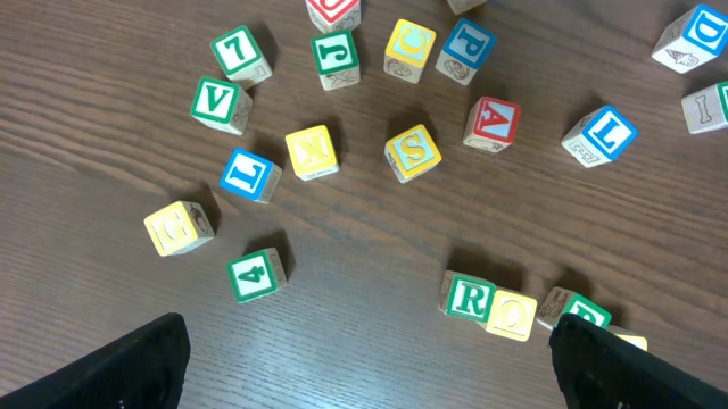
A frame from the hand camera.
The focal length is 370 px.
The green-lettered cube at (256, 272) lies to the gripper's left.
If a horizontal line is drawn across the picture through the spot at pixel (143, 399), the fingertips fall above it.
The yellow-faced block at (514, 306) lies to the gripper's right.
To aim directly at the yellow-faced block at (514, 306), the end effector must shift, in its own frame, down.
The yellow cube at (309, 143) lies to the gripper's left.
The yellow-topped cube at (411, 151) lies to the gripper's right.
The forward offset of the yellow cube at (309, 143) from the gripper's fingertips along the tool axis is 18 centimeters.
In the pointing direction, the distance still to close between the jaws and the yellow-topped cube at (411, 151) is 18 centimeters.
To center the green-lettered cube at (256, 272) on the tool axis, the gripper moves 8 centimeters left and 8 centimeters down.
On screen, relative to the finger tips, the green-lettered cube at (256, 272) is higher.
